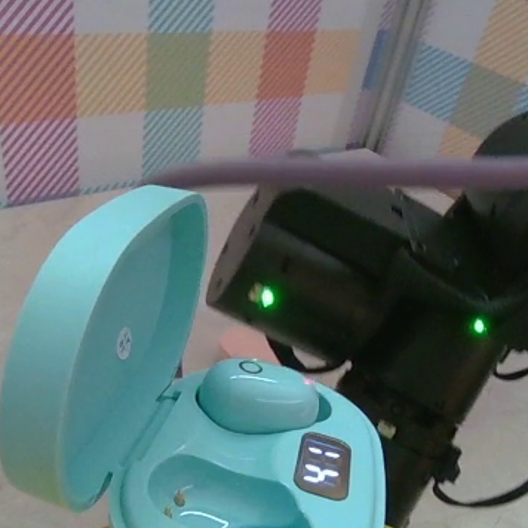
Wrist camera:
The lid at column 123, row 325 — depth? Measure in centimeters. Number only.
8.9
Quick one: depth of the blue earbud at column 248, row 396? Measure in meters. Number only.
0.097
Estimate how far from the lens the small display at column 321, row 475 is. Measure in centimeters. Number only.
8.9
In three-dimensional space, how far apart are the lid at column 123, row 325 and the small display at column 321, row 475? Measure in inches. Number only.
1.5
